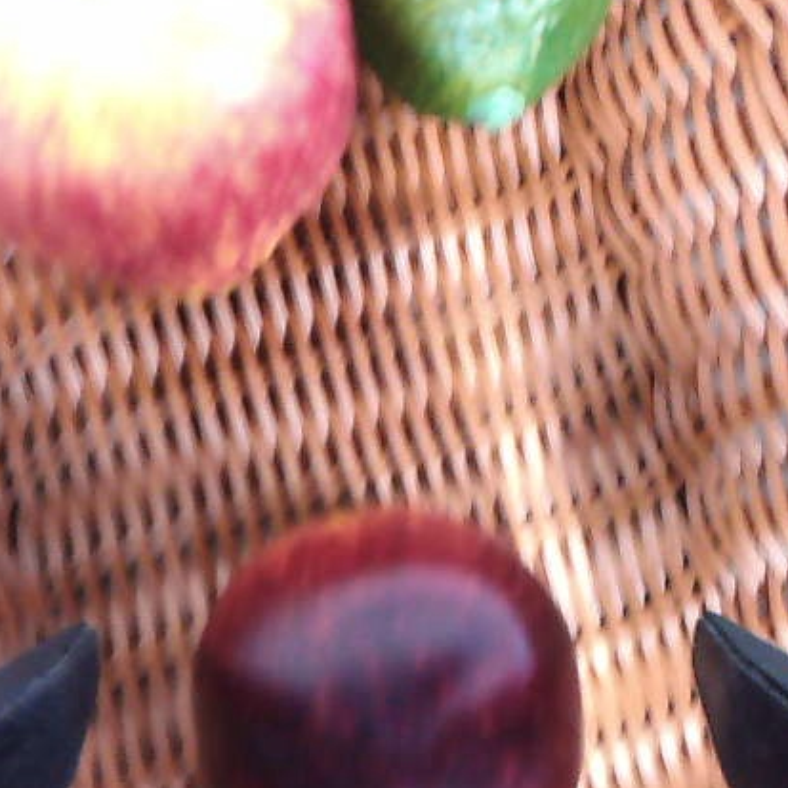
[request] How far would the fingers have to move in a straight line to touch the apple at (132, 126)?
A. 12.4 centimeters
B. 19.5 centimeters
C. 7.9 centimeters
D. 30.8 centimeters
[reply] C
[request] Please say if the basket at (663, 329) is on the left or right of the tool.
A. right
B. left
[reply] A
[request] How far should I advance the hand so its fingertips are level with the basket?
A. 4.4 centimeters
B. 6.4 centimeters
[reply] B
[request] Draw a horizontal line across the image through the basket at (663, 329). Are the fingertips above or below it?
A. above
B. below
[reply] B
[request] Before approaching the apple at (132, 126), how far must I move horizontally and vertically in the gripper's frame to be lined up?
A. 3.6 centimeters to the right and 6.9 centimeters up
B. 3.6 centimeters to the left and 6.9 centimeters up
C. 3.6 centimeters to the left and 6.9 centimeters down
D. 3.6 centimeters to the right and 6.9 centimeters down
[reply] B
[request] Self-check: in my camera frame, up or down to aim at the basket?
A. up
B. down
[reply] A
